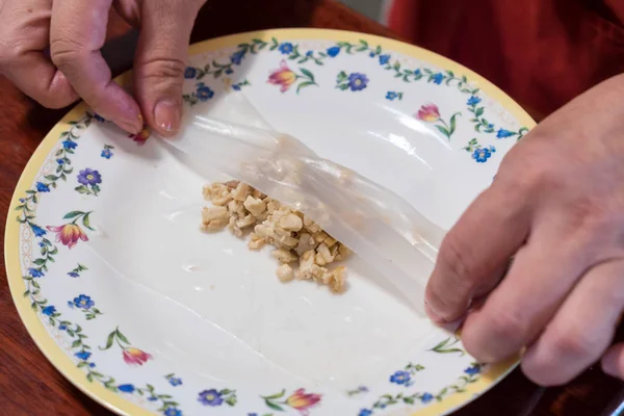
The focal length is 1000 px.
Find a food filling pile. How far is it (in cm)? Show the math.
Pixel: (276, 232)
Edges: (204, 189), (345, 274)
Apparent span = sqrt((345 - 204)^2 + (274 - 189)^2) = 165 px
Real span ≈ 7.4 cm
Depth = focal length * real span / apparent span = 1000 * 7.4 / 165 = 44.8 cm
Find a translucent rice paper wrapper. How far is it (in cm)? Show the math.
Pixel: (314, 190)
Edges: (187, 115), (433, 263)
Apparent span = sqrt((433 - 187)^2 + (263 - 115)^2) = 287 px
Real span ≈ 13.1 cm
Depth = focal length * real span / apparent span = 1000 * 13.1 / 287 = 45.6 cm
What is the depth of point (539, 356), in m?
0.36
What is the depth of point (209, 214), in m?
0.45
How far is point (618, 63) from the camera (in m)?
0.52
